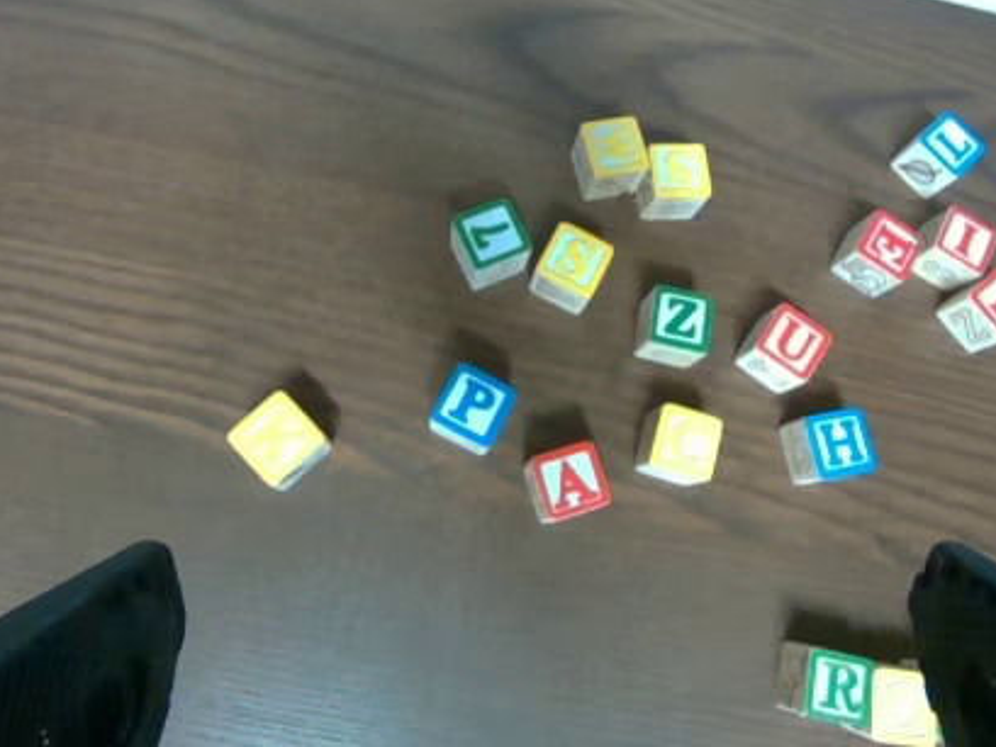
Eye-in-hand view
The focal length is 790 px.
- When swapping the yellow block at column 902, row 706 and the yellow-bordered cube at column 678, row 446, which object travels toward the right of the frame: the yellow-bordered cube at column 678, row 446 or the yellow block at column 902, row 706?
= the yellow-bordered cube
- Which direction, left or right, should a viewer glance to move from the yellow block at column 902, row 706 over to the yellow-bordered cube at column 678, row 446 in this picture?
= left
